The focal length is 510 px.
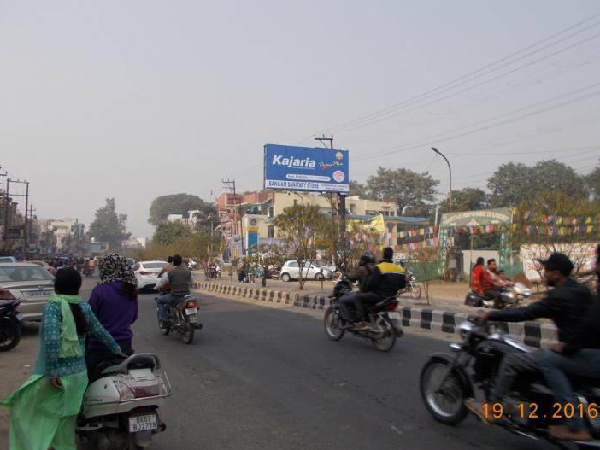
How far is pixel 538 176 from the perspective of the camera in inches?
2291

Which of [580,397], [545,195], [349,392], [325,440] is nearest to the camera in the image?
[580,397]

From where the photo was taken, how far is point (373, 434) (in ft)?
15.5

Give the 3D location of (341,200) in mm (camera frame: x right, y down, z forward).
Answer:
(2535, -1514, 31147)

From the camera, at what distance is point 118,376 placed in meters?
3.88

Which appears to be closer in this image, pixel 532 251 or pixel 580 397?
pixel 580 397

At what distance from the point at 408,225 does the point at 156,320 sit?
135 feet

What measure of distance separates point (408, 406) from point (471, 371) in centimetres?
92

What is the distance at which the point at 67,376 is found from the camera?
11.8 ft

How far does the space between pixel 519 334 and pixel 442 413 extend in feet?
19.2

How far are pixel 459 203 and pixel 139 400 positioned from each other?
184 feet

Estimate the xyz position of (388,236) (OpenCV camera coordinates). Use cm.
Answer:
(469, 59, 2699)

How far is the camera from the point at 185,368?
7.55 metres

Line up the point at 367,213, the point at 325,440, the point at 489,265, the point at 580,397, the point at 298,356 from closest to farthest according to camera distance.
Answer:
1. the point at 580,397
2. the point at 325,440
3. the point at 298,356
4. the point at 489,265
5. the point at 367,213

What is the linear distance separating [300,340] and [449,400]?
5.16 m

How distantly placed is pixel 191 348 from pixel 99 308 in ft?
16.5

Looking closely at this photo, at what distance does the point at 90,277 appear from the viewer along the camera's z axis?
44.4 m

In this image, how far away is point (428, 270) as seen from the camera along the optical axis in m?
18.7

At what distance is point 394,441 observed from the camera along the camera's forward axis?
14.9 ft

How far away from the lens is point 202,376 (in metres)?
7.07

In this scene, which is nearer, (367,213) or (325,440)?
(325,440)

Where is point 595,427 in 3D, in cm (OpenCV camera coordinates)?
(214, 147, 370)

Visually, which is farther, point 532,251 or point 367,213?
point 367,213
